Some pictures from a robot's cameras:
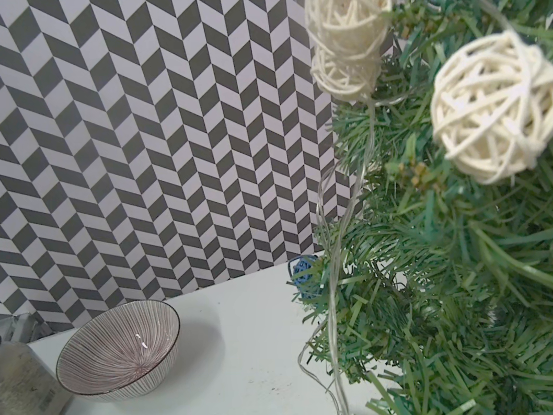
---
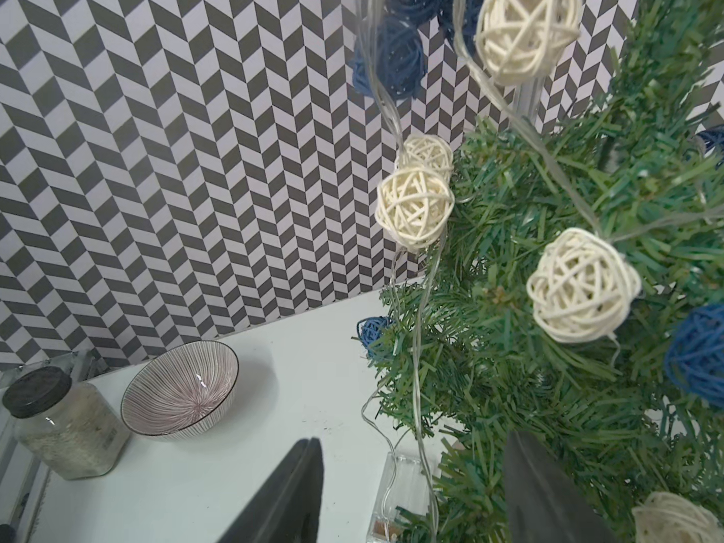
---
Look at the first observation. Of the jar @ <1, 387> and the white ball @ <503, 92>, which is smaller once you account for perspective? The white ball.
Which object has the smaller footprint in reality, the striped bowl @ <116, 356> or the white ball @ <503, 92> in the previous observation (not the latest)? The white ball.
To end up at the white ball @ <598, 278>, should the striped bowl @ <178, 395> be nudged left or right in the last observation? Right.
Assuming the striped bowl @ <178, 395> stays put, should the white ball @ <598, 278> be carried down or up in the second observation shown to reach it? Down.
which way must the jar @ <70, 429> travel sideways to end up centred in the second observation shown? Right.
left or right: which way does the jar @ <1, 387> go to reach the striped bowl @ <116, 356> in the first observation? Right.
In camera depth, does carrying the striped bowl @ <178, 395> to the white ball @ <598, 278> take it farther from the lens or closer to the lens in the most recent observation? Closer.
